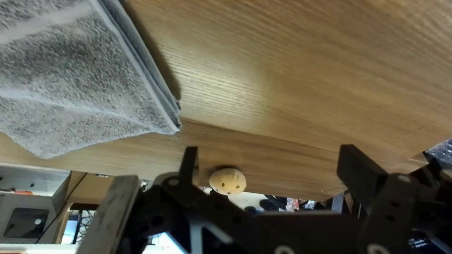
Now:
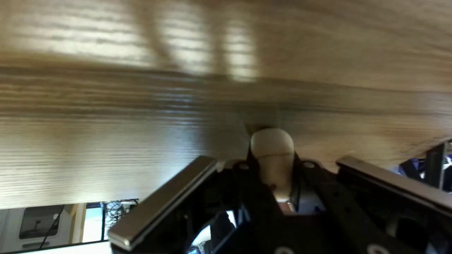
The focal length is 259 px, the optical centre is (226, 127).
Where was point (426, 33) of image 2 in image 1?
[340, 141]
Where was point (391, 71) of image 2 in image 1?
[332, 150]
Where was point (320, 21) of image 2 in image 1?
[311, 135]
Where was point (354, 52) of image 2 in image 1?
[320, 143]
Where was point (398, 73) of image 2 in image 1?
[334, 151]
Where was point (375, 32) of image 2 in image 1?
[326, 140]
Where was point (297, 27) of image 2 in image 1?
[306, 136]
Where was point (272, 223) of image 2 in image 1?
on the gripper
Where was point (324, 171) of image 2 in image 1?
on the gripper
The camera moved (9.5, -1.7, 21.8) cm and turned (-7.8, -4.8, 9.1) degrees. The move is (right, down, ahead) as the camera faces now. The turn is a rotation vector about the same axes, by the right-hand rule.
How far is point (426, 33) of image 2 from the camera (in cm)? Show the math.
Same point in image 1: (340, 141)
Lens distortion: small
Corrected for the turn = (340, 141) rotated by (7.8, 4.8, -9.1) degrees = (366, 85)
Shift in x = 366 - 426 = -60 px
Pixels from centre = 366 - 226 = 140 px
Depth = (focal length * move right - pixels from centre * move ahead) / shift = (259 * 9.5 - 140 * 21.8) / (-60) = (2460.5 - 3052) / (-60) = -591.5 / (-60) = 9.9 cm
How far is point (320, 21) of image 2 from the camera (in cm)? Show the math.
Same point in image 1: (311, 135)
Lens distortion: small
Corrected for the turn = (311, 135) rotated by (7.8, 4.8, -9.1) degrees = (334, 84)
Shift in y = 84 - 21 = 63 px
Pixels from centre = 84 - 127 = -43 px
Depth = (focal length * move down - pixels from centre * move ahead) / shift = (259 * (-1.7) - (-43) * 21.8) / 63 = (-440.3 - (-937.4)) / 63 = 497.1 / 63 = 7.9 cm
